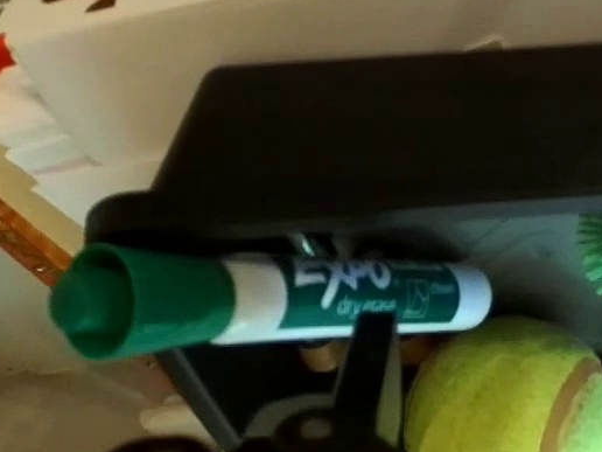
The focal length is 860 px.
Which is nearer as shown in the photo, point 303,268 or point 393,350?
point 393,350

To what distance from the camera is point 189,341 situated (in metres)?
0.15

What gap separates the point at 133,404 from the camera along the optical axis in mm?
516

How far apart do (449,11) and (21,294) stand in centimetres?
36.9

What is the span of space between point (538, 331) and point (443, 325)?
37 millimetres

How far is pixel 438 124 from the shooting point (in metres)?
0.15

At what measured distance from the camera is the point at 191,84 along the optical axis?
192mm

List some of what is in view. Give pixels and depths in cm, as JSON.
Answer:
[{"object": "green marker", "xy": [168, 301], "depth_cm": 14.2}, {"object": "black tray", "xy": [537, 122], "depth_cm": 14.9}, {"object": "tennis ball", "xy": [513, 419], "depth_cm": 21.5}]

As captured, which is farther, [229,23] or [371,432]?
[229,23]

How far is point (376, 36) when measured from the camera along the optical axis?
173mm

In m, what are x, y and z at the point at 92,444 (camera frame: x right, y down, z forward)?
(-0.113, 0.123, 0.515)

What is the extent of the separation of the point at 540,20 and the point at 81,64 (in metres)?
0.10

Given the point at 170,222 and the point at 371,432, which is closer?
the point at 371,432

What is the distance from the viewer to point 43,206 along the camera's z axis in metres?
0.25

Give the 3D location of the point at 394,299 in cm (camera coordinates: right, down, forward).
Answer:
(2.1, 1.6, 18.8)

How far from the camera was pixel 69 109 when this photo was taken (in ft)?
0.66

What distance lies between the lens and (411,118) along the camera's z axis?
156 mm
